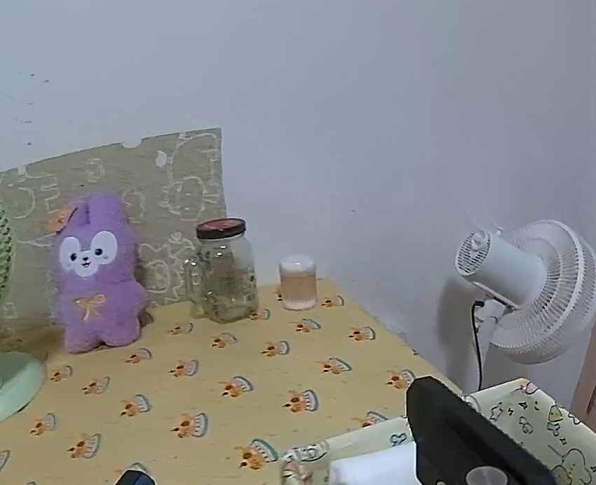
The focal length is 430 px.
The 3D distance between the spot at (442, 430) and the spot at (59, 183) comes to 66.3 cm.
The Euclidean distance from the spot at (144, 374) to the spot at (386, 265) measures 50.2 cm.
The spot at (235, 5) is at a depth of 61.5 cm.
The distance from the camera to the spot at (235, 303) comes out to 61.5 cm.
